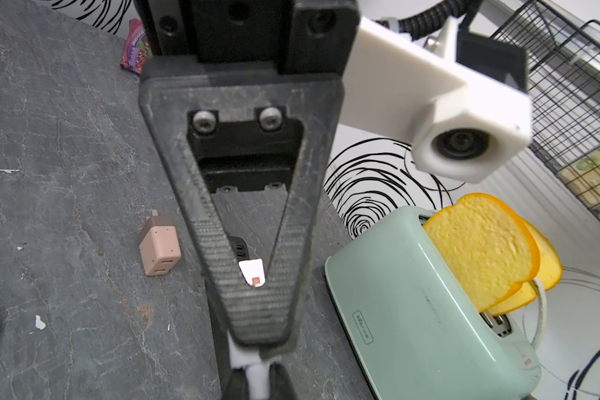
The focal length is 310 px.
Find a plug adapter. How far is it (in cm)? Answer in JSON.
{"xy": [159, 249], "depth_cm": 29.6}
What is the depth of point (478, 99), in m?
0.109
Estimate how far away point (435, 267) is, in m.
0.348
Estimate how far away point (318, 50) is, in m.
0.092
